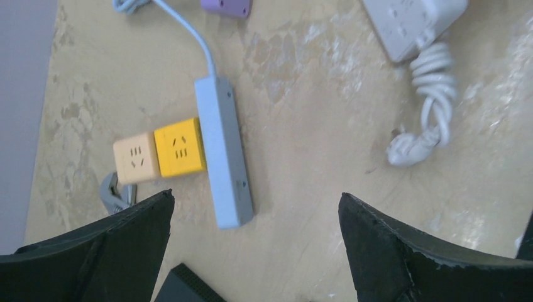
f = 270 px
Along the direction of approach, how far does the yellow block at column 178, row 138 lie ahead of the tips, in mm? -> 134
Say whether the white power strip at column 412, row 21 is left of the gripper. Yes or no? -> No.
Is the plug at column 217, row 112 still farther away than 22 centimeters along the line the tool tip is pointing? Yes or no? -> No.
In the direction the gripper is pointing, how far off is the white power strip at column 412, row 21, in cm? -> 14.0
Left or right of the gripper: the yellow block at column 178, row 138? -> left
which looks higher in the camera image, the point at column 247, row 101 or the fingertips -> The point at column 247, row 101.
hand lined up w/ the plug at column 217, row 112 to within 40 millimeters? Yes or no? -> No.
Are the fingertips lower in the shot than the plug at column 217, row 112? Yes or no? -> Yes.
